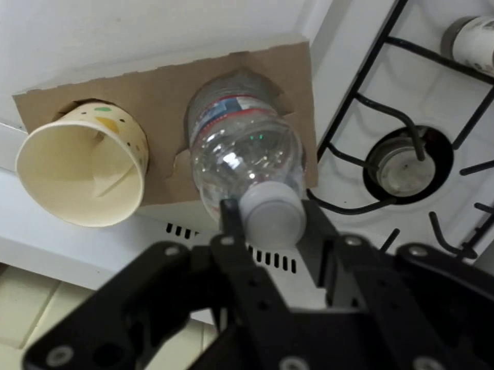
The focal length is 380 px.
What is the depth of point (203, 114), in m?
0.223
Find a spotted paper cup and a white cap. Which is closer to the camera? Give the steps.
Spotted paper cup: pixel (84, 154), depth ≈ 28.6 cm
White cap: pixel (274, 217), depth ≈ 15.4 cm
Compare the depths: 15.4 < 28.6
Answer: white cap
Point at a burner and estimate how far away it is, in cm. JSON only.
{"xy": [406, 179], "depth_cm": 43.2}
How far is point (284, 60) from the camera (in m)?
0.240
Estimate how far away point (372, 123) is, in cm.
42.1
